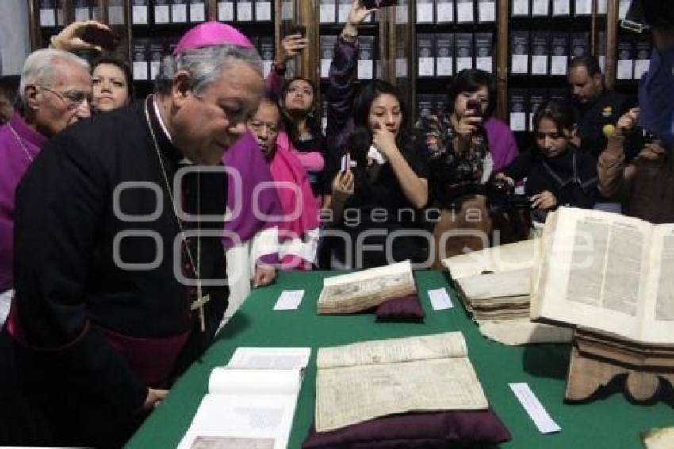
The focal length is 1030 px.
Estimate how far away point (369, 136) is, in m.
3.791
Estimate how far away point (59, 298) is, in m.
2.367
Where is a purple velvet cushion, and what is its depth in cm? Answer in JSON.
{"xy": [401, 309], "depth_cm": 279.7}
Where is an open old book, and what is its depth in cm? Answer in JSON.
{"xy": [395, 378], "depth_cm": 228.3}
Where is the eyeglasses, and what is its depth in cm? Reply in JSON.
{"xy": [70, 97], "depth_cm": 313.7}
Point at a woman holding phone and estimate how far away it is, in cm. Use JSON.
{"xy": [464, 161], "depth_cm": 382.5}
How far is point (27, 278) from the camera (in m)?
2.359
